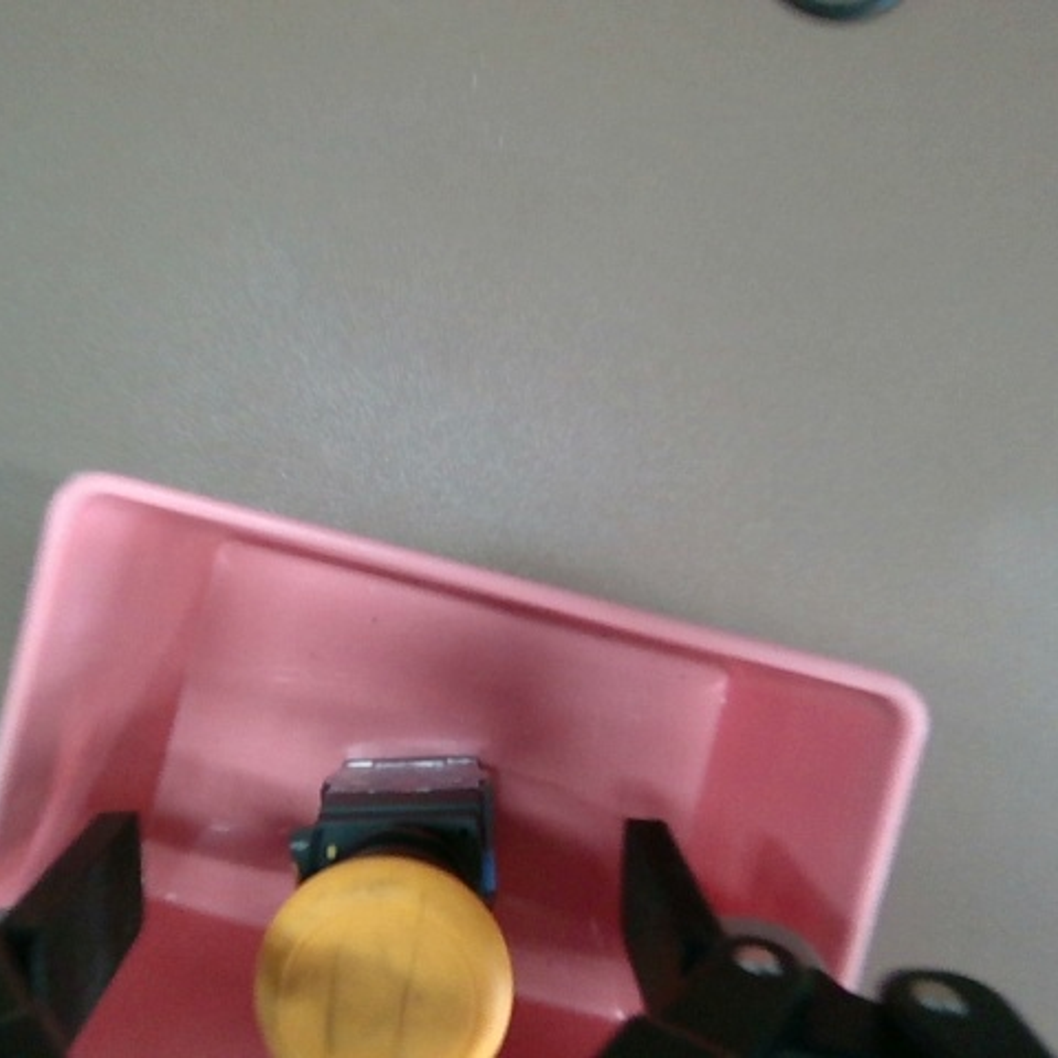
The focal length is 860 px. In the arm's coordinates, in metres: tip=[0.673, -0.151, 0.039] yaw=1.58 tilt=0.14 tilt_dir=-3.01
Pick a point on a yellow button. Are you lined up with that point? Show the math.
Yellow button: at (384, 962)
Where the gripper would land: (390, 842)
Offset right in the image ≈ 0.002 m
Offset up in the image ≈ -0.004 m
Image right, in the arm's axes = (cos(yaw), sin(yaw)) = (cos(1.58), sin(1.58)) = (-0.009, 1.000)
Image up, in the arm's axes = (-sin(yaw), cos(yaw)) = (-1.000, -0.009)
Move = offset right × image right + offset up × image up = 0.002 × (-0.009, 1.000) + (-0.004) × (-1.000, -0.009) = (0.004, 0.002) m
New position = tip + move = (0.673, -0.151) + (0.004, 0.002) = (0.677, -0.149) m
Distance to move = √(0.004² + 0.002²) = 0.004 m
Lined up (within 0.02 m)? 0.004 < 0.02, so yes
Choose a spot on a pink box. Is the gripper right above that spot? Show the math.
Pink box: at (838, 728)
Where the gripper would land: (390, 842)
Offset right in the image ≈ 0.086 m
Offset up in the image ≈ 0.021 m
Image right, in the arm's axes = (cos(yaw), sin(yaw)) = (cos(1.58), sin(1.58)) = (-0.009, 1.000)
Image up, in the arm's axes = (-sin(yaw), cos(yaw)) = (-1.000, -0.009)
Move = offset right × image right + offset up × image up = 0.086 × (-0.009, 1.000) + 0.021 × (-1.000, -0.009) = (-0.022, 0.086) m
New position = tip + move = (0.673, -0.151) + (-0.022, 0.086) = (0.651, -0.065) m
Distance to move = √((-0.022)² + 0.086²) = 0.089 m
Lined up (within 0.02 m)? 0.089 ≥ 0.02, so no
